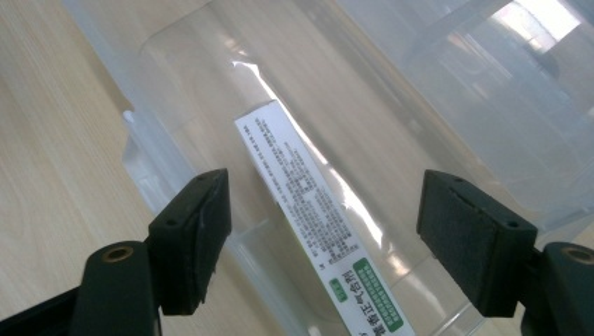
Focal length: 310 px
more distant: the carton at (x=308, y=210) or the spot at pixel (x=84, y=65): the spot at pixel (x=84, y=65)
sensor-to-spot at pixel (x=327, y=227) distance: 15.3 centimeters
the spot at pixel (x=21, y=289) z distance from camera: 23.6 centimeters
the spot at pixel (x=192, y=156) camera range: 26.2 centimeters
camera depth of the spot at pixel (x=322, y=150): 26.4 centimeters
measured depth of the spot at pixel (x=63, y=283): 23.7 centimeters
